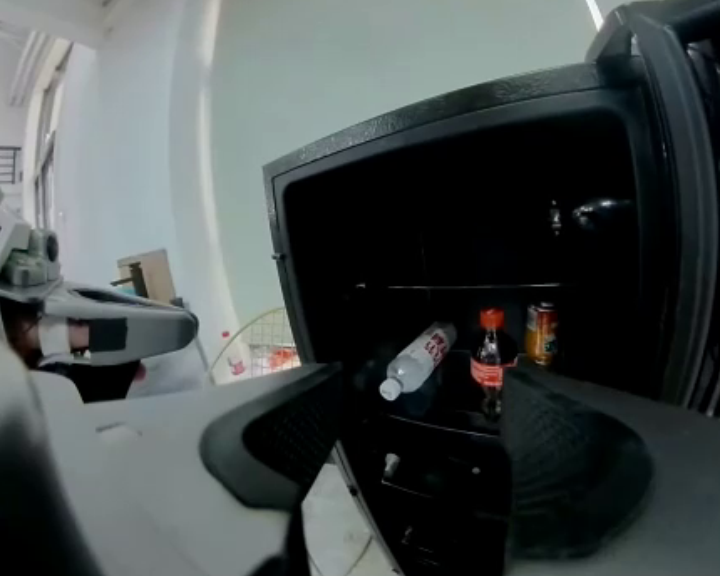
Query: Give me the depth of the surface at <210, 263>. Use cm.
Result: 114 cm
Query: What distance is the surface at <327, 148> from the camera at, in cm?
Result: 23 cm
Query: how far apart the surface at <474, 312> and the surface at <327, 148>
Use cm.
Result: 44 cm
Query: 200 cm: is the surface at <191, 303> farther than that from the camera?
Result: no
